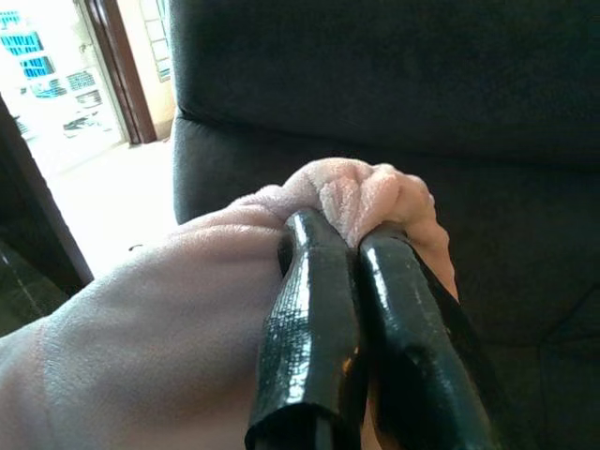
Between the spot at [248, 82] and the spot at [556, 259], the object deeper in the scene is the spot at [248, 82].
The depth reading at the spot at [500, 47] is 31.9 cm.
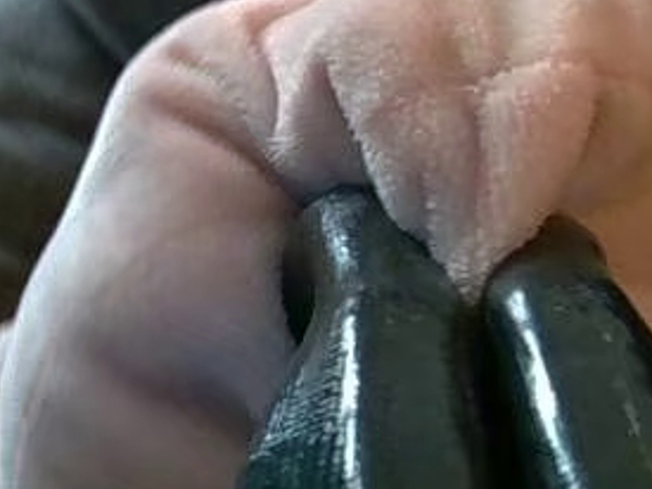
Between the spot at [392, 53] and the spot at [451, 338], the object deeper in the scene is the spot at [392, 53].
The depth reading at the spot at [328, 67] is 9.8 cm.
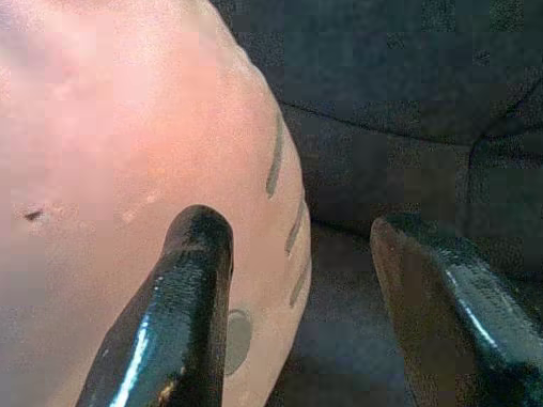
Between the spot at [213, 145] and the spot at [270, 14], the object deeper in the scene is the spot at [270, 14].
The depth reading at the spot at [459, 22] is 34.4 cm.
